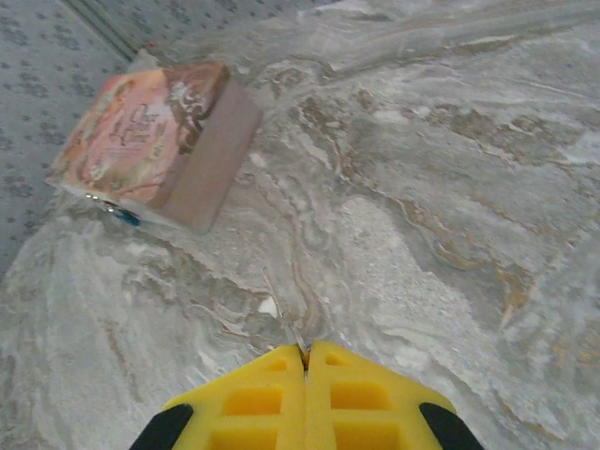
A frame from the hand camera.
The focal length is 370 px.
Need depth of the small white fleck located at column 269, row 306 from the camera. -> 13.3in.
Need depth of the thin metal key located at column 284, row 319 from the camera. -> 12.7in.
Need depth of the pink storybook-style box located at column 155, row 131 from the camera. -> 15.7in.
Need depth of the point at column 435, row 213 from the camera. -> 11.8in.
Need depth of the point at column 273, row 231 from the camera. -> 14.7in.
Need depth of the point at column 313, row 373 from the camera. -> 2.9in.
